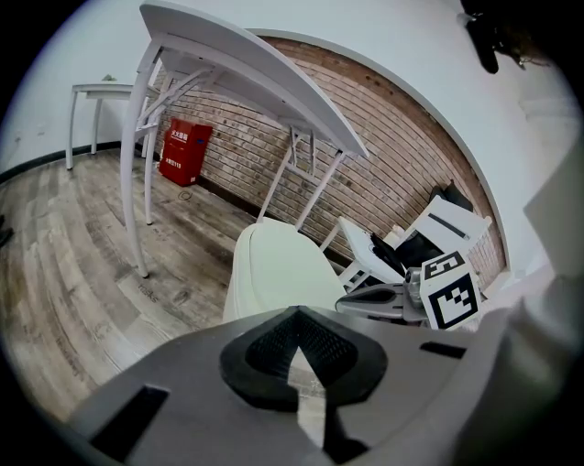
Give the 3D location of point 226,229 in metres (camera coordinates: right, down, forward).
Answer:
(-0.431, -0.025, 0.866)

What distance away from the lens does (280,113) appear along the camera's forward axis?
53.4cm

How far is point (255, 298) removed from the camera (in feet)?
0.573

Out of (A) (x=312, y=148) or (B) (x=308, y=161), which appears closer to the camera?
(A) (x=312, y=148)

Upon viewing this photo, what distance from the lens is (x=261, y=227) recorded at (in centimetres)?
32.6

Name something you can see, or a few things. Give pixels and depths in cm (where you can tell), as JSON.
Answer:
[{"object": "trash bin", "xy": [240, 290], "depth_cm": 18.1}, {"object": "red box", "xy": [185, 150], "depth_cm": 83.8}, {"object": "curved-top table", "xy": [246, 68]}, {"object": "brick wall", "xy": [366, 173], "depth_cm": 86.8}]

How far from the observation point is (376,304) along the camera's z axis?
0.156 meters

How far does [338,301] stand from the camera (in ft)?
0.642

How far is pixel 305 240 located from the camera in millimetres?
377

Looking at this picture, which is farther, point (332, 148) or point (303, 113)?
point (332, 148)

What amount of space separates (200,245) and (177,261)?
0.154m

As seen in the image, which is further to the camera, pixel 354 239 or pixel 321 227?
pixel 321 227

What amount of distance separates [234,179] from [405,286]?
1242mm

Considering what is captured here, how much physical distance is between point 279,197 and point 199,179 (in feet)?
2.638

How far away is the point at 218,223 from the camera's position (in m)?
0.867

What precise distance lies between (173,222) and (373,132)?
1.404 meters

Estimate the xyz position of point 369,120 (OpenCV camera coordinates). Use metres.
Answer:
(0.527, -0.774, 0.712)

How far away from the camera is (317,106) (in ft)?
1.018
